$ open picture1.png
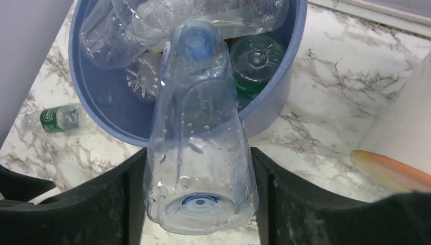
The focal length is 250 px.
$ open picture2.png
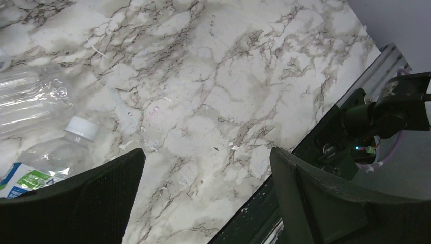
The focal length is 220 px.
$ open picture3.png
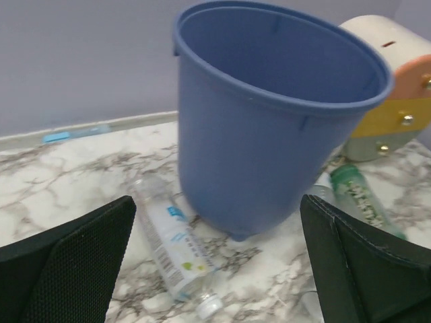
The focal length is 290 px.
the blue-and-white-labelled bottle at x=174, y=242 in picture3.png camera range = 365 millimeters
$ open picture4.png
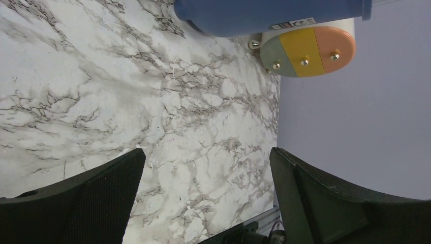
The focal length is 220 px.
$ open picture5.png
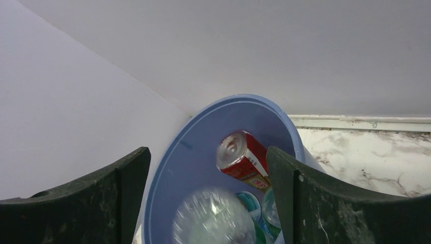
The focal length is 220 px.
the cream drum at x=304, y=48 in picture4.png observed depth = 560 millimeters
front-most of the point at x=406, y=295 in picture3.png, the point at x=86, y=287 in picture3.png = The point at x=406, y=295 in picture3.png
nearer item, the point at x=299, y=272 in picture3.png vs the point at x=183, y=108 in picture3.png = The point at x=183, y=108 in picture3.png
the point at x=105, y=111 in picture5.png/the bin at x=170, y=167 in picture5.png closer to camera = The bin at x=170, y=167 in picture5.png
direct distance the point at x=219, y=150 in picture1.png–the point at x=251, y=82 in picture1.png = 143 millimeters
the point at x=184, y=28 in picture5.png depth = 438 millimeters
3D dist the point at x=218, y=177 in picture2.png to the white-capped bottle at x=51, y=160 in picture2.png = 207 millimeters
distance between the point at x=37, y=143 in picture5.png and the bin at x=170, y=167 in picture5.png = 527 millimeters
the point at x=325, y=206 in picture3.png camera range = 119 millimeters
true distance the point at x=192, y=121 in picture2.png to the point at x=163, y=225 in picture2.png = 149 millimeters
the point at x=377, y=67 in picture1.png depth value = 409 millimeters
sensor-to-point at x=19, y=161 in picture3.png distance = 494 millimeters
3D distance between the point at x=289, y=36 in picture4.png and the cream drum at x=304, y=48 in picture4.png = 63 millimeters
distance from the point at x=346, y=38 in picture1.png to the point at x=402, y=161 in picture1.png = 301 millimeters
